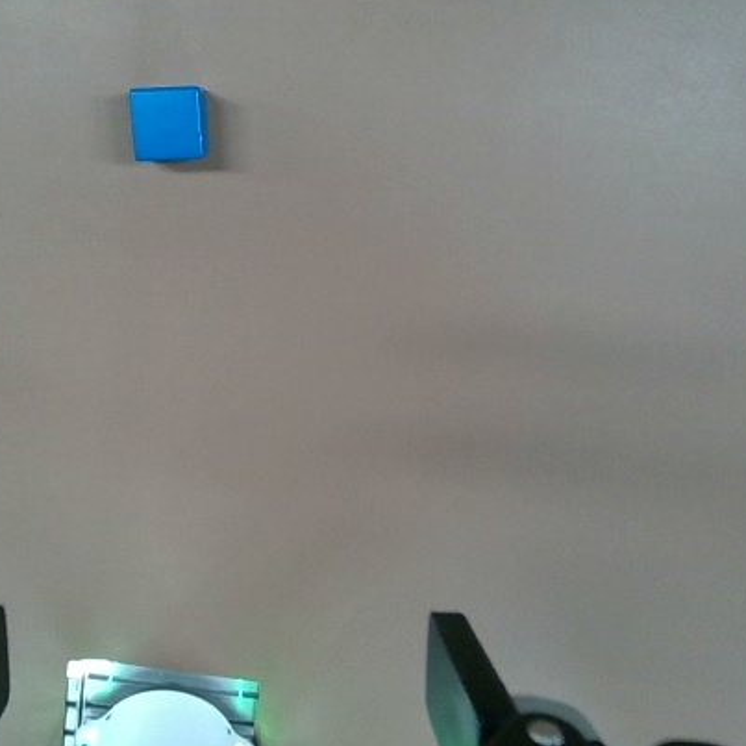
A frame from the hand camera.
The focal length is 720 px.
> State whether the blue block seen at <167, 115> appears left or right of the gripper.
Left
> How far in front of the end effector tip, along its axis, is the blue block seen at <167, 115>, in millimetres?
365 millimetres
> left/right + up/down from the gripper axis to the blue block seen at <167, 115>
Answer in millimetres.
Left: 60 millimetres, up: 196 millimetres
